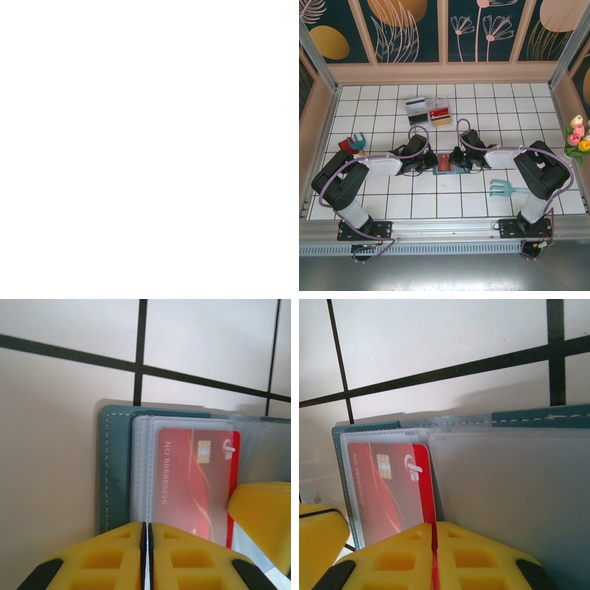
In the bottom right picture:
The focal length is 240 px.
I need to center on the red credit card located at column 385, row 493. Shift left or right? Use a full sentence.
For alignment with the red credit card located at column 385, row 493, the direction of travel is left.
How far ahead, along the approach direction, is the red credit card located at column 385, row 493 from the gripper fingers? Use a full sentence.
The approach depth from the fingertips to the red credit card located at column 385, row 493 is about 2.1 cm.
